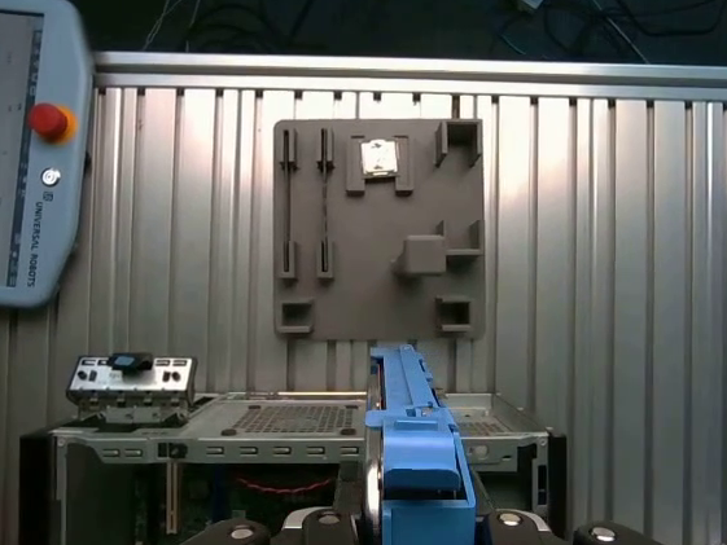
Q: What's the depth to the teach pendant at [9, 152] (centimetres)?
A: Approximately 48.8 cm.
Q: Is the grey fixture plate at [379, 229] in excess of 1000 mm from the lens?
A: Nope
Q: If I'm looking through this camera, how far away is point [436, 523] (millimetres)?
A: About 107 mm from the camera.
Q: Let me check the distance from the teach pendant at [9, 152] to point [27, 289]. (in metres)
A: Just about 0.132 m.
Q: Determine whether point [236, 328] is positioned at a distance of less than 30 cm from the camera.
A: Nope
